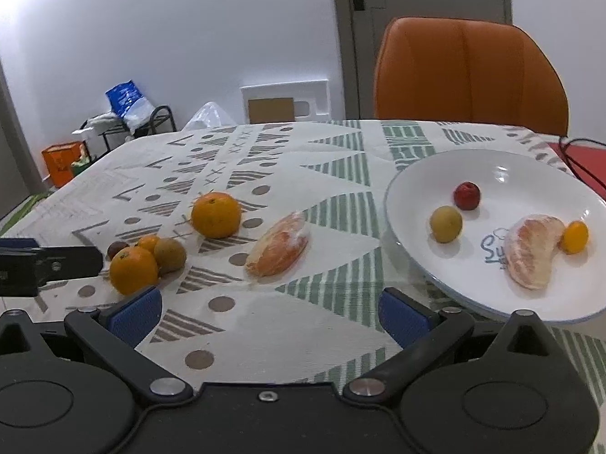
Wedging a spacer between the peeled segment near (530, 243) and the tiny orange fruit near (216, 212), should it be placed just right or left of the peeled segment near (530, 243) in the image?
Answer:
left
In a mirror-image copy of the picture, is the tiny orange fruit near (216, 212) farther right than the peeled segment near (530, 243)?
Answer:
yes
